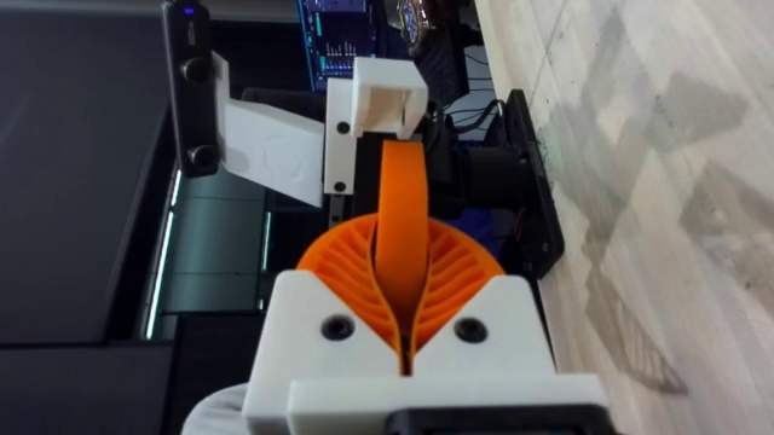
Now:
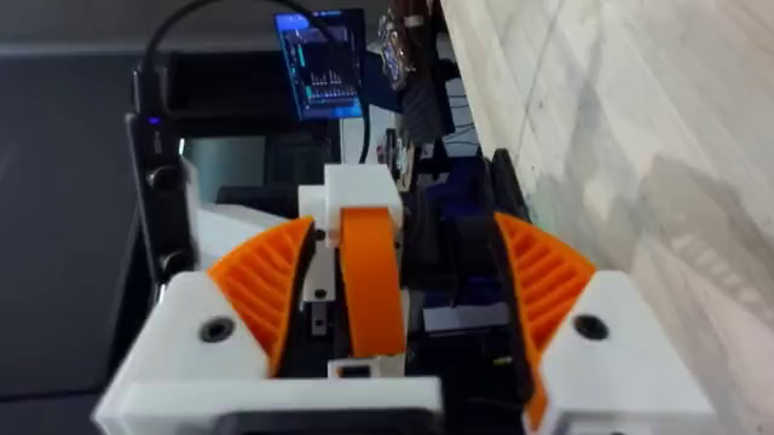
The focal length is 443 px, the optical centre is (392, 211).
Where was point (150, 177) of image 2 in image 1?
[183, 68]
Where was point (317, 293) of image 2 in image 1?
[337, 186]
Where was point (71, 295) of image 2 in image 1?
[77, 249]
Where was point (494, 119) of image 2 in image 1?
[512, 63]
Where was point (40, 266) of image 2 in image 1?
[48, 219]
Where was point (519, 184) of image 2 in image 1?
[532, 121]
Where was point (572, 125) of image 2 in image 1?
[591, 48]
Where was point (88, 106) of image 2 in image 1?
[102, 65]
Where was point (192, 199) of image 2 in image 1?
[221, 94]
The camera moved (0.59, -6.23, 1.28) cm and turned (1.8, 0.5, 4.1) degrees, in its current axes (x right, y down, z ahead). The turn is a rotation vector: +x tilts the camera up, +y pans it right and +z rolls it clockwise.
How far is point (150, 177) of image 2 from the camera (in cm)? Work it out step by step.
Match in image 1: (183, 68)
Lens distortion: small
Corrected for the turn = (183, 68) rotated by (-1.8, -0.5, -4.1) degrees = (171, 98)
Parallax in y = 98 - 177 = -79 px
Pixels from centre = 98 - 211 = -113 px
Depth = (focal length * move down - pixels from centre * move ahead) / parallax = (443 * (-6.23) - (-113) * 1.28) / (-79) = (-2759.89 - (-144.64)) / (-79) = -2615.25 / (-79) = 33.1 cm
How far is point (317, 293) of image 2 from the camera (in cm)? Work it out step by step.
Match in image 1: (337, 186)
Lens distortion: small
Corrected for the turn = (337, 186) rotated by (-1.8, -0.5, -4.1) degrees = (332, 204)
Parallax in y = 204 - 293 = -89 px
Pixels from centre = 204 - 211 = -7 px
Depth = (focal length * move down - pixels from centre * move ahead) / parallax = (443 * (-6.23) - (-7) * 1.28) / (-89) = (-2759.89 - (-8.96)) / (-89) = -2750.93 / (-89) = 30.9 cm
